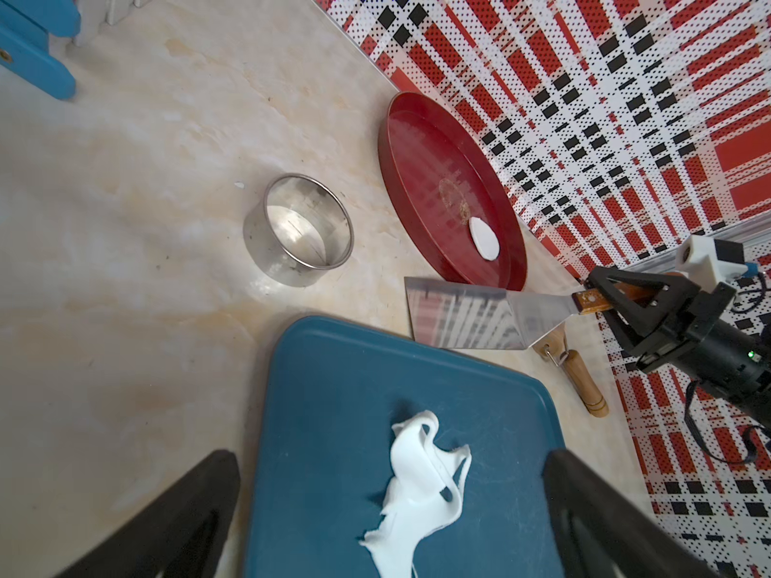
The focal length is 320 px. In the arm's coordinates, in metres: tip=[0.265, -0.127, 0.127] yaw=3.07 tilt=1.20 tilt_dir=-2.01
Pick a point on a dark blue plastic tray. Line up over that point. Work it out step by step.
Dark blue plastic tray: pixel (354, 378)
Spot straight below the gripper: (235, 489)
Gap right in the image ~ 0.065 m
Gap up in the image ~ 0.066 m
Image right, in the arm's axes = (cos(yaw), sin(yaw)) = (cos(3.07), sin(3.07)) = (-0.997, 0.072)
Image up, in the arm's axes = (-sin(yaw), cos(yaw)) = (-0.072, -0.997)
Move = gap right * image right + gap up * image up = 0.065 * (-0.997, 0.072) + 0.066 * (-0.072, -0.997) = (-0.070, -0.061) m
Target = tip + move = (0.265, -0.127) + (-0.070, -0.061) = (0.195, -0.188) m
Distance to move = sqrt((-0.070)**2 + (-0.061)**2) = 0.093 m
Lined up before the move (within 0.02 m)? 0.093 >= 0.02, so no
